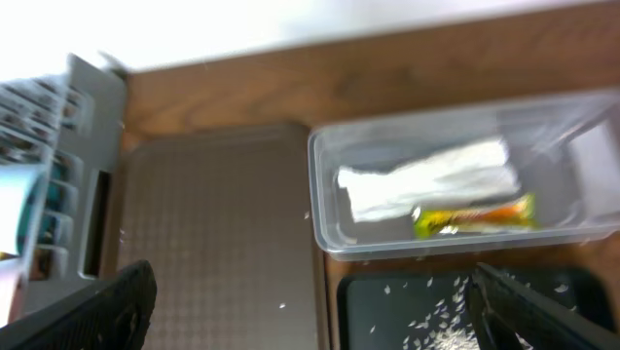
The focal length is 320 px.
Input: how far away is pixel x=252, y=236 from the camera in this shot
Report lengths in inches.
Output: About 16.4 in
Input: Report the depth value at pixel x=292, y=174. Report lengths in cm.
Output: About 43.4 cm
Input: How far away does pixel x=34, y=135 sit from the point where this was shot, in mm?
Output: About 490 mm
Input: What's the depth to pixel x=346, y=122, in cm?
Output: About 44.4 cm
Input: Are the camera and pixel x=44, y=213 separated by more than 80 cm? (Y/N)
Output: N
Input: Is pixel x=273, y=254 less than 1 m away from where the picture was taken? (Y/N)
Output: Y
